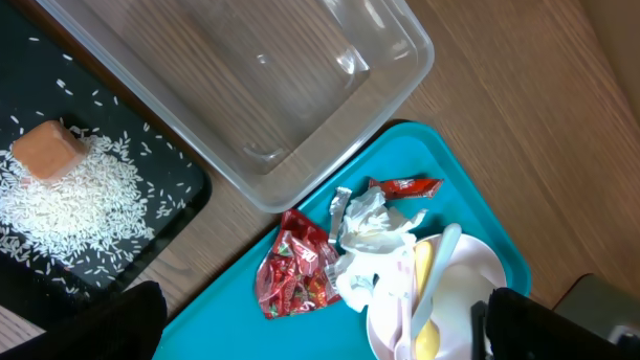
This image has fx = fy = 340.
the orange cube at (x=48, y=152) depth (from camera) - 274 millimeters.
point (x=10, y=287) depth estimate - 298 millimeters.
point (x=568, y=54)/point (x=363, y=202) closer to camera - Point (x=363, y=202).
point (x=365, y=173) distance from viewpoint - 367 millimeters.
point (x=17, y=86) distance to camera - 281 millimeters.
